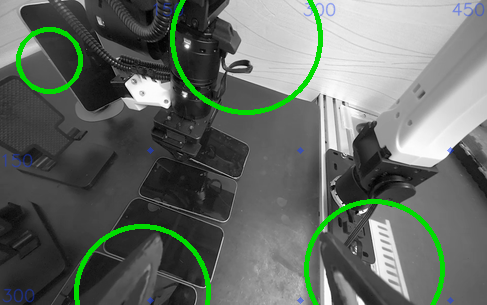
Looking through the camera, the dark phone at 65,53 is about 24.6 cm away.
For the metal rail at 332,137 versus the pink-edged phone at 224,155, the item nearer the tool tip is the pink-edged phone.
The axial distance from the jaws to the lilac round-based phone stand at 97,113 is 27.2 cm.
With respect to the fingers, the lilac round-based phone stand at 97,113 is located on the left.
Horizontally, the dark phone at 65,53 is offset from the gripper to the left.
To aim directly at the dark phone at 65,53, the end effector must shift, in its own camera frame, up.
